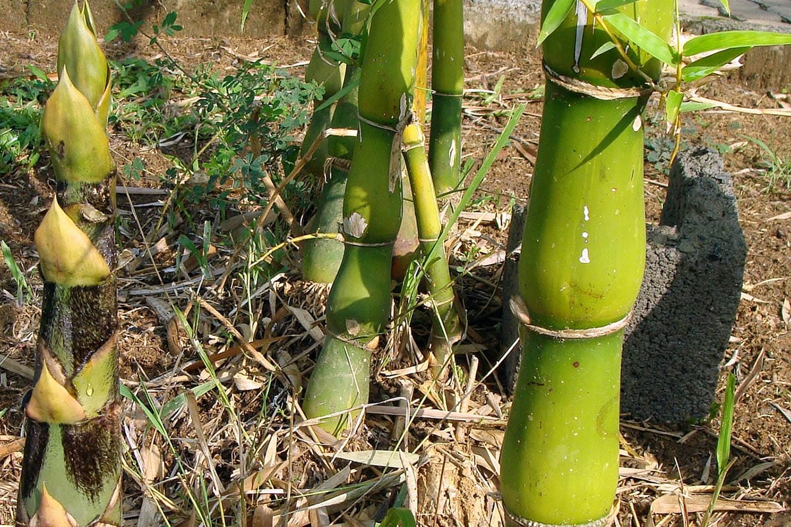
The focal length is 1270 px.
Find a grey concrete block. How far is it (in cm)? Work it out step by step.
Pixel: (672, 296)
Edges: (632, 416), (720, 158)
Apparent size = √((720 - 632)² + (416 - 158)²) = 273 px
Physical size ≈ 22.9 cm
Distance = focal length · physical size / apparent size = 1270 · 22.9 / 273 = 106.5 cm
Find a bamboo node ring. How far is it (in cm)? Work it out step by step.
Pixel: (564, 332)
Edges: (511, 312), (625, 326)
Apparent size = √((625 - 511)² + (326 - 312)²) = 115 px
Physical size ≈ 6.5 cm
Distance = focal length · physical size / apparent size = 1270 · 6.5 / 115 = 71.8 cm
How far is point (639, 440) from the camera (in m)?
1.075
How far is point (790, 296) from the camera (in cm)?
127.2
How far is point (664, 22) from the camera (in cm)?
63.6
